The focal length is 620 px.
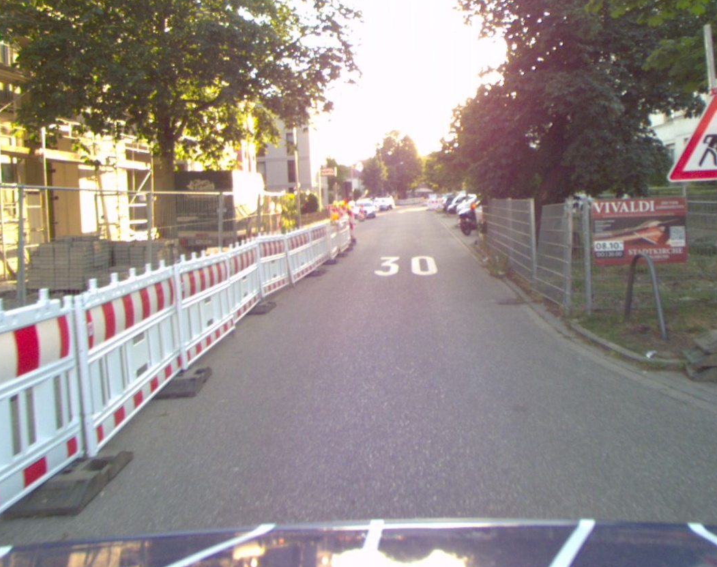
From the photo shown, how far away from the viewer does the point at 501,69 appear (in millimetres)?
13672

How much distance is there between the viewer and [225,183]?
18.1 m

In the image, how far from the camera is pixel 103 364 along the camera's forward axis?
14.3ft

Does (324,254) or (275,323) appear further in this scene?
(324,254)

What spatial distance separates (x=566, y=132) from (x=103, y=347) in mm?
12581

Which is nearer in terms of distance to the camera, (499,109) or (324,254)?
(499,109)

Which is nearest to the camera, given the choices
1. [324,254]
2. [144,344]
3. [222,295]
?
[144,344]

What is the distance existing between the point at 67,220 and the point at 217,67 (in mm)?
10446

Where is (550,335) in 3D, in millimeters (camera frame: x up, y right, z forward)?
(-635, 2461, 7927)

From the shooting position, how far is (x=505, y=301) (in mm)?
10540

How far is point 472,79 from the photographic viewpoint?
16156 millimetres

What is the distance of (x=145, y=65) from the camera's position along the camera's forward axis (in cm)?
1330

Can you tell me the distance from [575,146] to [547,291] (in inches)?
248

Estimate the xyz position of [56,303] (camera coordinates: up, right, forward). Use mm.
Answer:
(-327, -5674, 12084)

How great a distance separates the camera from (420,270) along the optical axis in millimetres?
15101

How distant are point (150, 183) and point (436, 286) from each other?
2329 centimetres

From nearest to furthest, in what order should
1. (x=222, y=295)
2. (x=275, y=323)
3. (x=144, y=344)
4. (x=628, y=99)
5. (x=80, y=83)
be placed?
(x=144, y=344) < (x=222, y=295) < (x=275, y=323) < (x=628, y=99) < (x=80, y=83)

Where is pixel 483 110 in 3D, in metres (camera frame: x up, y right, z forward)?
(4.30, 3.14, 14.85)

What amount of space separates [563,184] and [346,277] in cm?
574

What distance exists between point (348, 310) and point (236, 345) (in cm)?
255

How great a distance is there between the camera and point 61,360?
3.83m

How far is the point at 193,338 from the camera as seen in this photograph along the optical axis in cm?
643

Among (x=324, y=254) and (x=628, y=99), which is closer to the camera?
(x=628, y=99)
